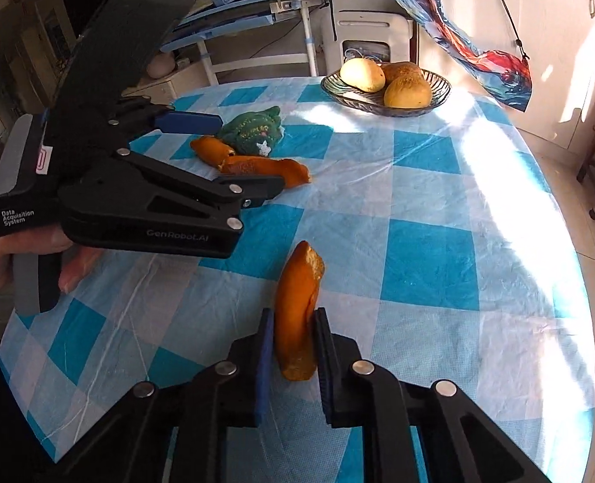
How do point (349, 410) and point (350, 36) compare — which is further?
point (350, 36)

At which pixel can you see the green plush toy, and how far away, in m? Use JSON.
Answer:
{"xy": [253, 130], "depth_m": 0.211}

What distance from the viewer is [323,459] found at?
85 millimetres

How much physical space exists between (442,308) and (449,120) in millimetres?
208

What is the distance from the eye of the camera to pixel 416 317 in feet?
0.39

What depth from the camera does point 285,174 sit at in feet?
0.56

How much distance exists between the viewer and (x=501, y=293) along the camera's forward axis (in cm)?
11.4

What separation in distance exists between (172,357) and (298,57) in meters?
1.25

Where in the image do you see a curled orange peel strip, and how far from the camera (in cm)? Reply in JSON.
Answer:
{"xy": [299, 304], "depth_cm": 11.5}

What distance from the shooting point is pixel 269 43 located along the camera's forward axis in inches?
44.86

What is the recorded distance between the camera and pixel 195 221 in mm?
104

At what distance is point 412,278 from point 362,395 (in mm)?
81

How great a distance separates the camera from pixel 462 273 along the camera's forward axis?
0.417 ft

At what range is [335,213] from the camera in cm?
16.9

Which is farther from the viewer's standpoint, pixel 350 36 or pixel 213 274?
pixel 350 36

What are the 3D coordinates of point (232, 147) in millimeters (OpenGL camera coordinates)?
(-57, 83, -221)

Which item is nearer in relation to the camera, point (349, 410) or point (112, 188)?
point (349, 410)

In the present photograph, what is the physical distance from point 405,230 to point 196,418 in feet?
0.47

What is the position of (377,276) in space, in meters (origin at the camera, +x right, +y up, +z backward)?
(0.042, -0.018, -0.137)
